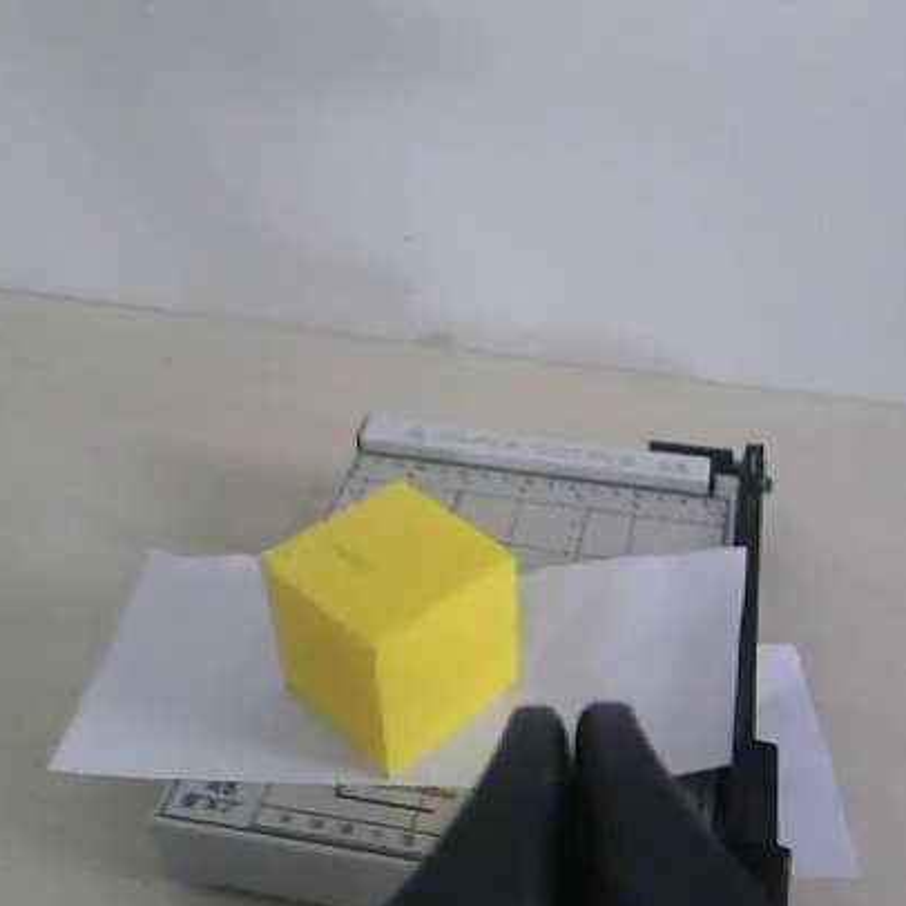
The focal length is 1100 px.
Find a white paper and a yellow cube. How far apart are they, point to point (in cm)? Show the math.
White paper: at (813, 813), depth ≈ 40.6 cm
Yellow cube: at (391, 592), depth ≈ 35.2 cm
Gap in the image plane ≈ 17.0 cm
Depth gap = 40.6 - 35.2 = 5.4 cm
Straight-line distance = √(gap in the image plane² + depth gap²) = √(17.0² + 5.4²) = 17.8 cm
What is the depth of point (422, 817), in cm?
35.8
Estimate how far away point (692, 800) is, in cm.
36.0
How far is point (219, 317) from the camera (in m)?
0.685
